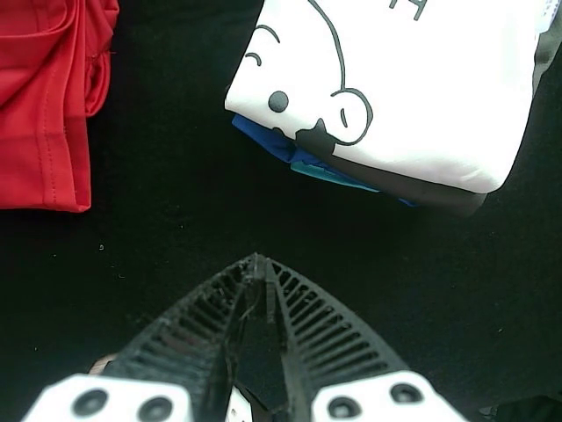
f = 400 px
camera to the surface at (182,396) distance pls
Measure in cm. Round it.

7 centimeters

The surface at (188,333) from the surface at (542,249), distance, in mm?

311 millimeters

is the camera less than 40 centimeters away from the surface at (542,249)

yes

